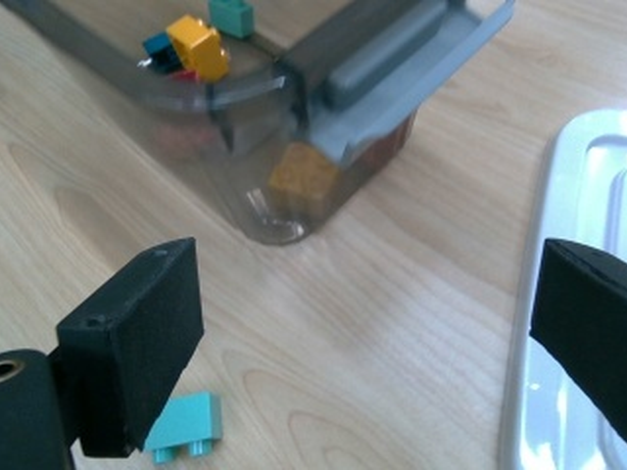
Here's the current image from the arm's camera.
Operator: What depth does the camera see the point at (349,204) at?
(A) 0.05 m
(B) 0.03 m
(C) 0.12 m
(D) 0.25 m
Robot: (D) 0.25 m
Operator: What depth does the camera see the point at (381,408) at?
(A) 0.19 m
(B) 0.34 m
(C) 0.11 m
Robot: (A) 0.19 m
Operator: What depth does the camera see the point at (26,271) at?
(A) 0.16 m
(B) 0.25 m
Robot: (B) 0.25 m
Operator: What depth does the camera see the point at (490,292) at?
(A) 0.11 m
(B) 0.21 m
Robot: (B) 0.21 m
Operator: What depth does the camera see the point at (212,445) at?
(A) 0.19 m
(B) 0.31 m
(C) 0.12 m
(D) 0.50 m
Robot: (A) 0.19 m
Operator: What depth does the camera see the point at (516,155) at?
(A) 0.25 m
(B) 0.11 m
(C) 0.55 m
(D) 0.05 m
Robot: (A) 0.25 m
